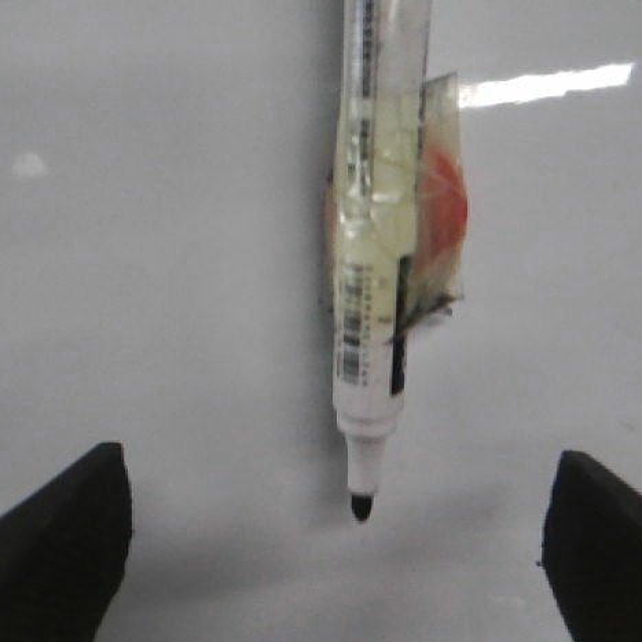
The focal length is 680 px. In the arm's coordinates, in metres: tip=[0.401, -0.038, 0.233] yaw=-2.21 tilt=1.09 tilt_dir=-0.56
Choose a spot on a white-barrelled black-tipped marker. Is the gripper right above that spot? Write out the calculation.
White-barrelled black-tipped marker: pixel (369, 275)
Going straight down, the gripper lands at: (372, 623)
Error right in the picture ≈ 0.007 m
Error up in the picture ≈ 0.038 m
Picture right, in the arm's axes = (cos(yaw), sin(yaw)) = (cos(-2.21), sin(-2.21)) = (-0.597, -0.803)
Picture up, in the arm's axes = (-sin(yaw), cos(yaw)) = (0.803, -0.597)
Move = error right × picture right + error up × picture up = 0.007 × (-0.597, -0.803) + 0.038 × (0.803, -0.597) = (0.026, -0.028) m
New position = tip + move = (0.401, -0.038) + (0.026, -0.028) = (0.427, -0.066) m
Length of the move = √(0.026² + (-0.028)²) = 0.038 m
Lined up (within 0.02 m)? 0.038 ≥ 0.02, so no
